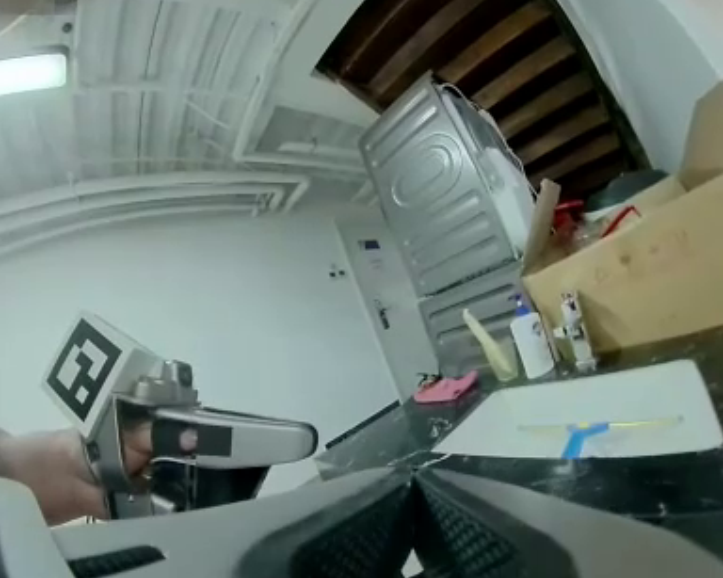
From the lens, pixel x=368, y=273 is about three hundred seven centimetres away.
Measured from the camera, pixel x=292, y=275 is two hundred fifty-nine centimetres away.
The distance from the camera to pixel x=612, y=469 is eighteen centimetres.
The z-distance from the camera to pixel x=366, y=91 is one hundred seventy-eight centimetres.
Pixel x=322, y=369 appears at a camera distance of two hundred forty centimetres.
